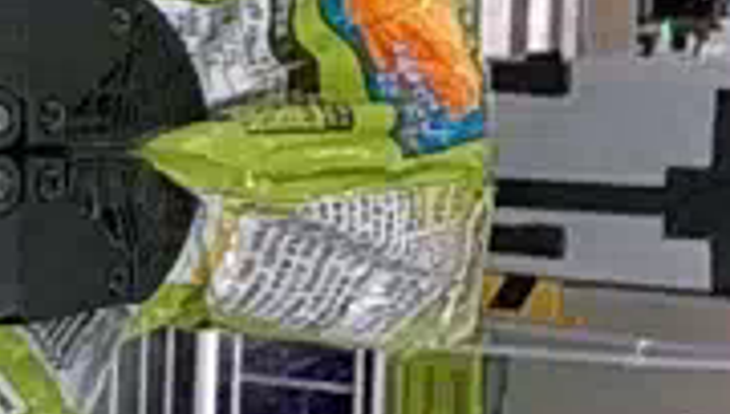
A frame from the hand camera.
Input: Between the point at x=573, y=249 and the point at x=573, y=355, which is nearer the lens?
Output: point at x=573, y=355
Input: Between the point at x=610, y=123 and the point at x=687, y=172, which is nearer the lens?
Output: point at x=687, y=172
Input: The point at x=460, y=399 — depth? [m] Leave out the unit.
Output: 2.0
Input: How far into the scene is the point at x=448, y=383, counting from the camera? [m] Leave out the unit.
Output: 2.0
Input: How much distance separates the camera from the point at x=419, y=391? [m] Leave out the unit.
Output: 2.0
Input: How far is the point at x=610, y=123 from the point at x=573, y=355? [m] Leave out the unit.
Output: 0.7
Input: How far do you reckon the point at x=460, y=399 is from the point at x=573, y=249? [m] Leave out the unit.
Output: 0.5
